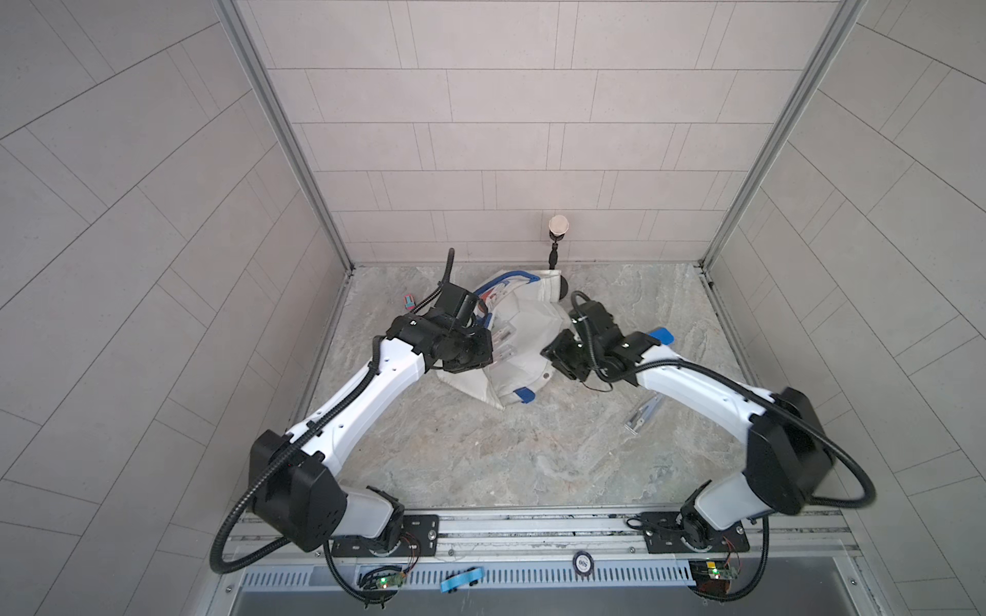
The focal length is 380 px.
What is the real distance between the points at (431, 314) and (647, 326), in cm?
69.7
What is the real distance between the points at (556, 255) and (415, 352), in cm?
62.9
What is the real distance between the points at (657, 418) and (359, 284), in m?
0.92
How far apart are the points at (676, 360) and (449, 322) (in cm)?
35.0
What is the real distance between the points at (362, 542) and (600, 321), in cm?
57.8
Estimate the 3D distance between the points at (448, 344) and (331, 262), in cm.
76.3
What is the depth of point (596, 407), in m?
0.92
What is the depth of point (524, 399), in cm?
83.4
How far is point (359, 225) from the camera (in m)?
1.15
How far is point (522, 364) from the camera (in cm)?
95.5
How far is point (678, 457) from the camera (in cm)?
84.7
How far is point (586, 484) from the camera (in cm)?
80.8
